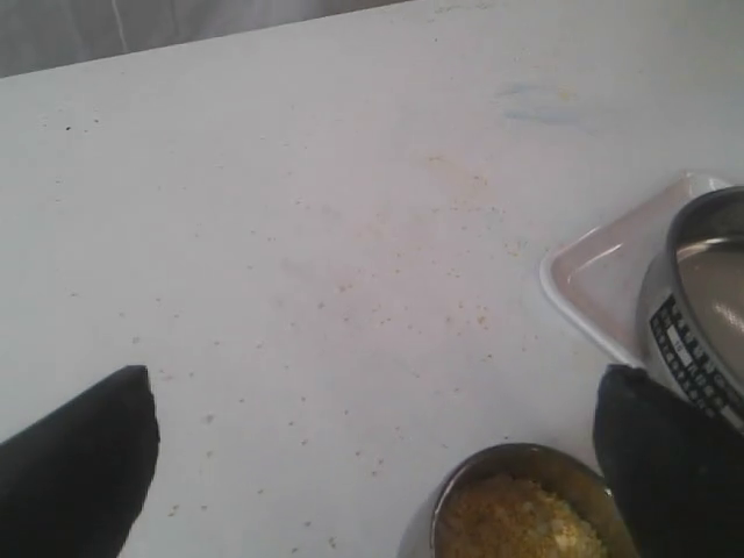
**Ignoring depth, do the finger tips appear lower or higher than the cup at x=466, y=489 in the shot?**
The finger tips are higher in the shot.

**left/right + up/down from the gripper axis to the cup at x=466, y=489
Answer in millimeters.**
Aligning the claw with the cup at x=466, y=489 in the gripper's frame takes 30 millimeters to the right and 67 millimeters down.

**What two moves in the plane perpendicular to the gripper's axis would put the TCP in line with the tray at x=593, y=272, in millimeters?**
Move 132 millimeters to the right and 59 millimeters down.

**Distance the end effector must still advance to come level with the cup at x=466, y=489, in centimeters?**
That'd be 4.9 centimeters.

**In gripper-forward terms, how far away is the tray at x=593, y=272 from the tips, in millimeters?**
It's 217 millimeters.

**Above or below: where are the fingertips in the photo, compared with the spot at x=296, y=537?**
The fingertips appear above the spot at x=296, y=537 in the photo.

